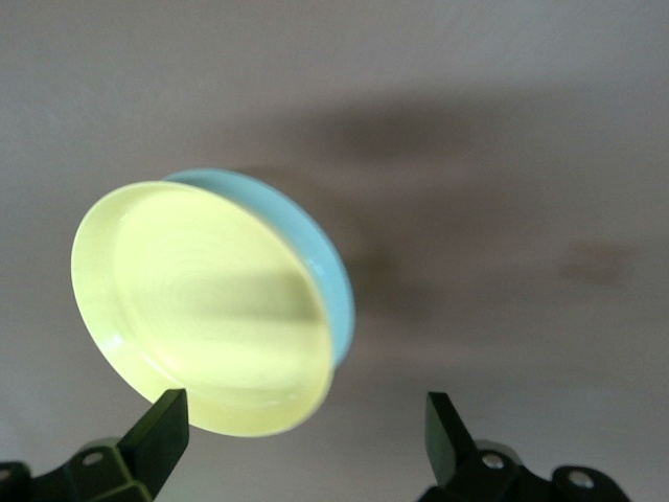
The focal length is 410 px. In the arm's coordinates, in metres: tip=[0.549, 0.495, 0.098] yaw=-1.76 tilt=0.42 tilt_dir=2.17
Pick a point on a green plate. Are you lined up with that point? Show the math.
Green plate: pixel (209, 303)
Going straight down, the gripper lands at: (366, 284)
Offset right in the image ~ -0.098 m
Offset up in the image ~ -0.015 m
Image right, in the arm's axes = (cos(yaw), sin(yaw)) = (cos(-1.76), sin(-1.76)) = (-0.188, -0.982)
Image up, in the arm's axes = (-sin(yaw), cos(yaw)) = (0.982, -0.188)
Move = offset right * image right + offset up * image up = -0.098 * (-0.188, -0.982) + (-0.015) * (0.982, -0.188) = (0.004, 0.099) m
Goal = tip + move = (0.549, 0.495) + (0.004, 0.099) = (0.553, 0.594) m
Distance to move = sqrt(0.004**2 + 0.099**2) = 0.099 m
Lined up (within 0.02 m)? 0.099 >= 0.02, so no
